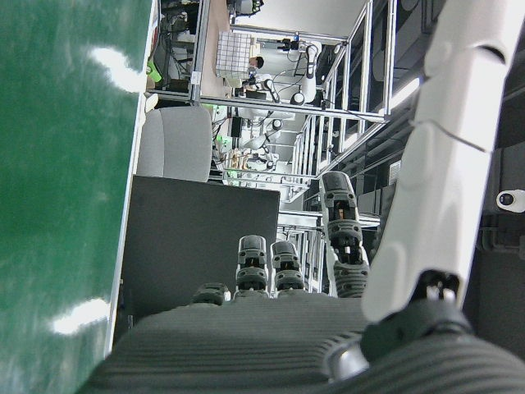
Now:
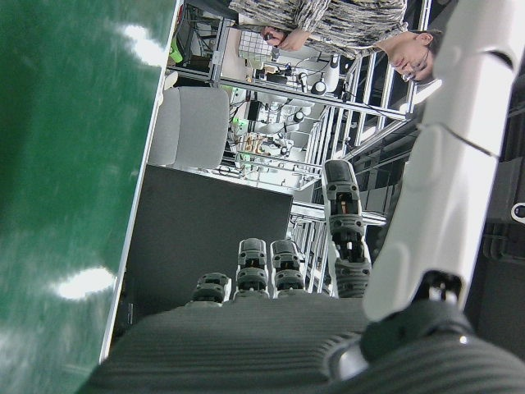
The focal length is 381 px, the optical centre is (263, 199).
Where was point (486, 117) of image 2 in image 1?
moved
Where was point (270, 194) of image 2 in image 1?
[258, 192]
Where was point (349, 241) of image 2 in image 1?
moved
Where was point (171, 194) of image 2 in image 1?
[161, 201]
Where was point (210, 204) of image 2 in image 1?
[201, 207]
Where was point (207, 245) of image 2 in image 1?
[202, 248]
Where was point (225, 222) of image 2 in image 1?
[218, 223]
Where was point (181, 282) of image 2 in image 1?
[179, 288]
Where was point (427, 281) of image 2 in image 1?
moved
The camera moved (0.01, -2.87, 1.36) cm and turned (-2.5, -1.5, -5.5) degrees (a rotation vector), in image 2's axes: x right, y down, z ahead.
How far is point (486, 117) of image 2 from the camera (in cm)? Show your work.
Same point in image 1: it moved, so can't triangulate
Estimated depth ≈ 12.9 cm
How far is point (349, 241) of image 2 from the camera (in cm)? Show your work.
Same point in image 1: it moved, so can't triangulate
Estimated depth ≈ 22.3 cm
